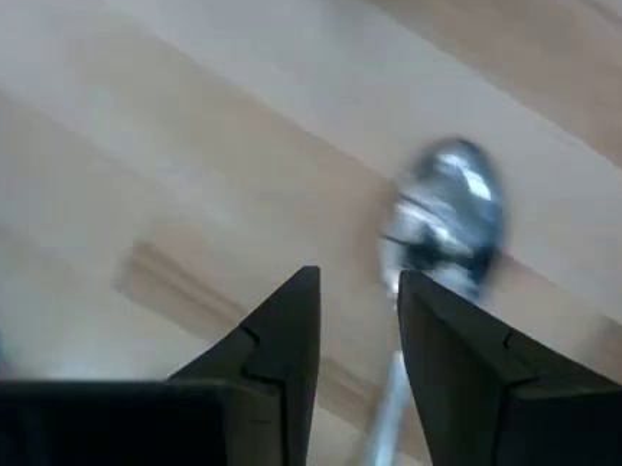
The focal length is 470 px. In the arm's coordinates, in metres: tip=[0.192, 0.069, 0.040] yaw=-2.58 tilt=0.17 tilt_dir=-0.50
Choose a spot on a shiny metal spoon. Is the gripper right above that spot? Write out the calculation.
Shiny metal spoon: at (440, 240)
Where the gripper would land: (361, 229)
Offset right in the image ~ 0.027 m
Offset up in the image ~ -0.003 m
Image right, in the arm's axes = (cos(yaw), sin(yaw)) = (cos(-2.58), sin(-2.58)) = (-0.846, -0.533)
Image up, in the arm's axes = (-sin(yaw), cos(yaw)) = (0.533, -0.846)
Move = offset right * image right + offset up * image up = 0.027 * (-0.846, -0.533) + (-0.003) * (0.533, -0.846) = (-0.024, -0.012) m
Goal = tip + move = (0.192, 0.069) + (-0.024, -0.012) = (0.168, 0.057) m
Distance to move = sqrt((-0.024)**2 + (-0.012)**2) = 0.027 m
Lined up (within 0.02 m)? 0.027 >= 0.02, so no
